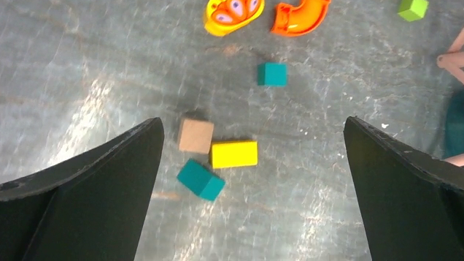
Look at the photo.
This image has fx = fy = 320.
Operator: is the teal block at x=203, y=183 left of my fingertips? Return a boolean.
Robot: True
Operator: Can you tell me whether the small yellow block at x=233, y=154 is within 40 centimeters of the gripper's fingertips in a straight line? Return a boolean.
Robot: True
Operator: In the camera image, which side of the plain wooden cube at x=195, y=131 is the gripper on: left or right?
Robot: right
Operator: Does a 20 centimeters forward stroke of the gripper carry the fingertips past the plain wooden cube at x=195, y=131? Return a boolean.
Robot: True
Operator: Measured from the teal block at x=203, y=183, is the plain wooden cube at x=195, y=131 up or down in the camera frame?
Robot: up
